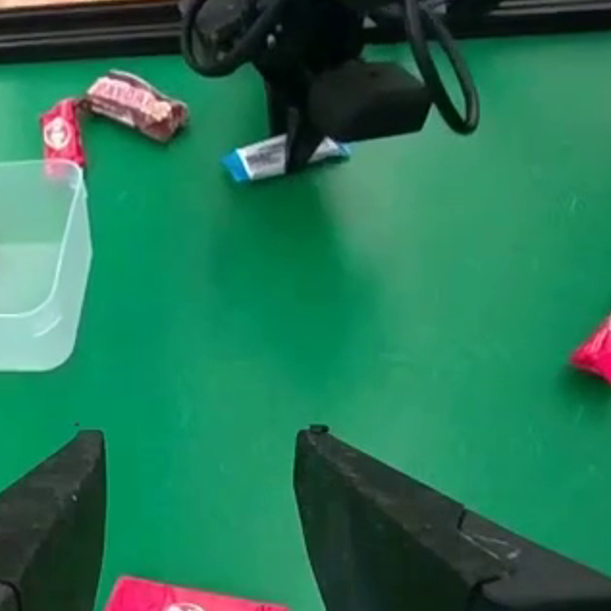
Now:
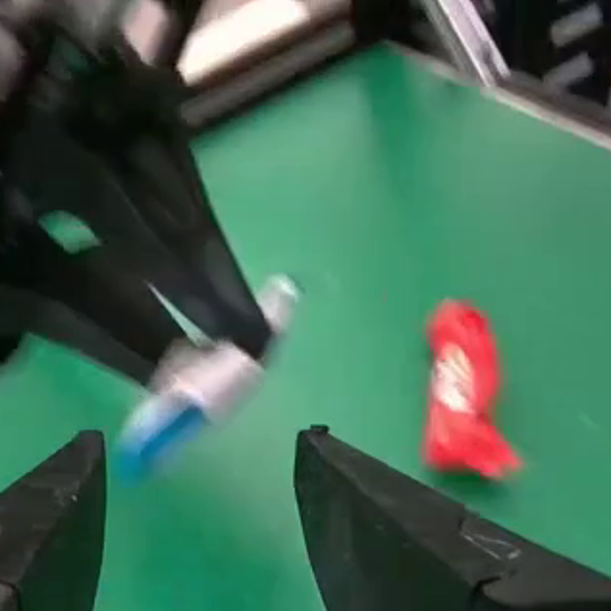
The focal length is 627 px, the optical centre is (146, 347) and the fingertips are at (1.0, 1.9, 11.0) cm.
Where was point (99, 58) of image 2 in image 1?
out of view
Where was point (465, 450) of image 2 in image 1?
[606, 362]
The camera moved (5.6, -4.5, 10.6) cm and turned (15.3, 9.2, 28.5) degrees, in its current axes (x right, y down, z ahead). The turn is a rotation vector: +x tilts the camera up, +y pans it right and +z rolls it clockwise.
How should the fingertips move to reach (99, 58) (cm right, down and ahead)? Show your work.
Match in image 1: out of view, so can't triangulate
Depth ≈ 14.4 cm
Right of the camera = (x − centre x) × depth / focal length = (99 − 146) × 14.4 / 627 = -1.1 cm
Down from the camera = (y − centre y) × depth / focal length = (58 − 347) × 14.4 / 627 = -6.6 cm
Offset = (right, down, depth) − fingertips = (-1.1, -6.6, 14.4) − (1.0, 1.9, 11.0) = (-2.1, -8.5, 3.4) cm
Between the fingers? no
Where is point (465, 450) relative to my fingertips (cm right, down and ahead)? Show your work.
Match in image 1: (606, 362)
Lens distortion: small
Corrected for the turn = (606, 362) rotated by (-15.3, -9.2, -28.5) degrees = (464, 337)
Parallax in y = 337 − 450 = -113 px
Pixels from centre = 337 − 347 = -10 px
Depth = (focal length × move down − pixels from centre × move ahead) / parallax = (627 × (-4.5) − (-10) × 10.6) / (-113) = (-2821.5 − (-106)) / (-113) = -2715.5 / (-113) = 24.0 cm
Right of the camera = (x − centre x) × depth / focal length = (465 − 146) × 24.0 / 627 = 12.2 cm
Down from the camera = (y − centre y) × depth / focal length = (450 − 347) × 24.0 / 627 = 3.9 cm
Offset = (right, down, depth) − fingertips = (12.2, 3.9, 24.0) − (1.0, 1.9, 11.0) = (11.2, 2.0, 13.0) cm
Between the fingers? no
